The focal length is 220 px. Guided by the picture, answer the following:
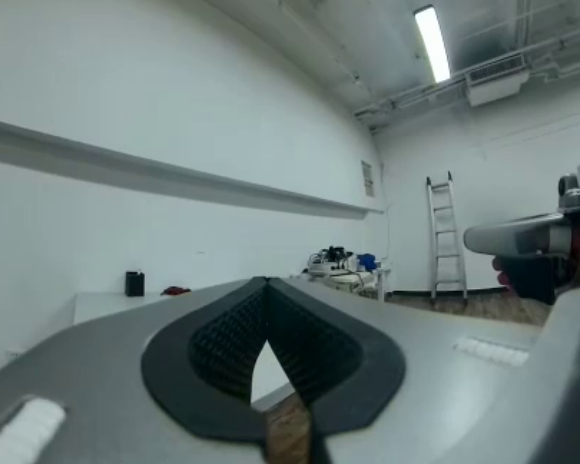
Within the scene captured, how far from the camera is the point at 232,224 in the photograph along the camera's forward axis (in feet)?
11.54

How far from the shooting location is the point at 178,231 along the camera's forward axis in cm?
285.8

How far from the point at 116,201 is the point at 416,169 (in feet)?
30.25

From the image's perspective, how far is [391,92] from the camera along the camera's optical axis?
20.497 ft

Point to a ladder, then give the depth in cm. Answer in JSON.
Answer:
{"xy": [443, 239], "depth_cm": 724.4}

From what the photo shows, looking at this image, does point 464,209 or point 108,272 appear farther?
point 464,209

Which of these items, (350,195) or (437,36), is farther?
(350,195)

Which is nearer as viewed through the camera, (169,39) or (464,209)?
(169,39)

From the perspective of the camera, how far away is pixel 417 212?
25.501 ft

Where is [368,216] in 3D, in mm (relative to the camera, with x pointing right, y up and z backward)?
(2758, 472, -7446)

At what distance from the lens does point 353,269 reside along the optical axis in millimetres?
4281

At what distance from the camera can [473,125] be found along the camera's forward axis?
6.10 metres

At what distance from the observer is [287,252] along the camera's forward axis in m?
4.41

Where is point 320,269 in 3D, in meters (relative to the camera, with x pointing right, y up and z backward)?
(0.563, -0.719, -4.145)

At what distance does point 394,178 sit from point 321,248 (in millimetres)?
5253

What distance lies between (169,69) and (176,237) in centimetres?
257.7

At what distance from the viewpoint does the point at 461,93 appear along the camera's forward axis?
235.01 inches

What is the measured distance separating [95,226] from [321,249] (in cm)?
416.7
